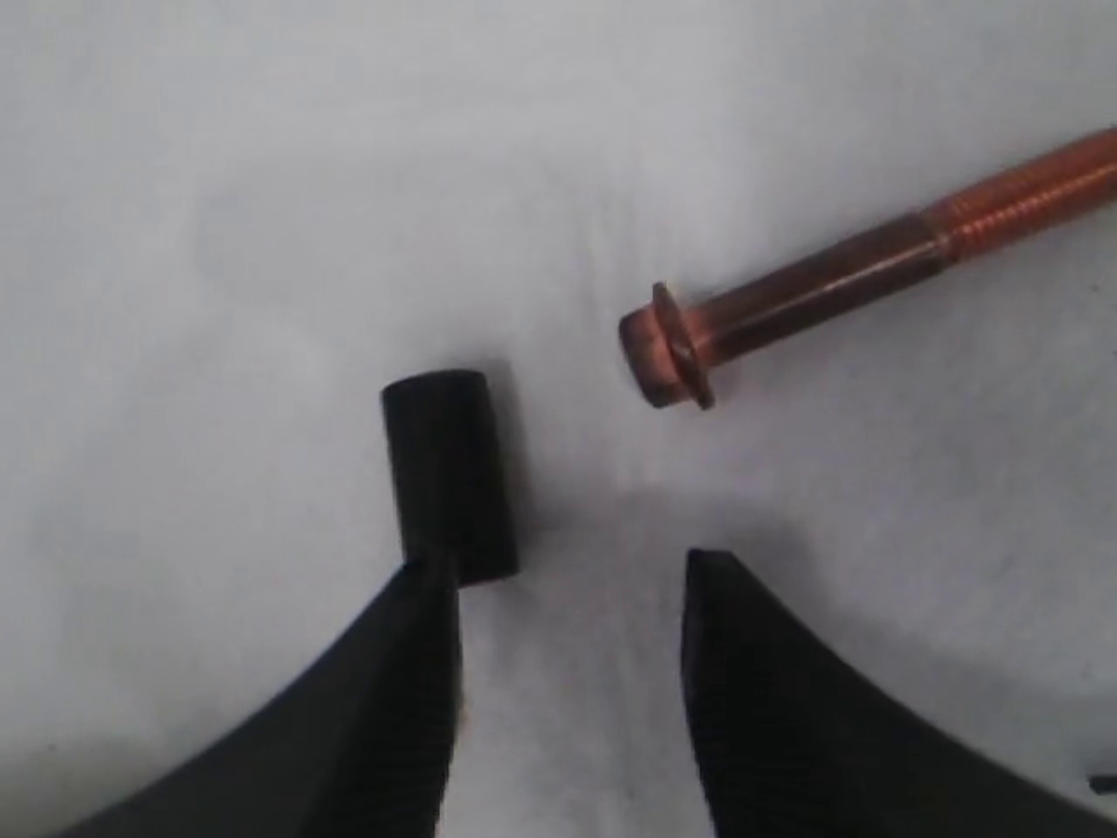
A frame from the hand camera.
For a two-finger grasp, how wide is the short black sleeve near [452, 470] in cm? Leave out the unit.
2
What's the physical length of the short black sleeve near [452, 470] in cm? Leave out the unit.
4
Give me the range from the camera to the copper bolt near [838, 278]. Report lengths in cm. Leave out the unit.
13
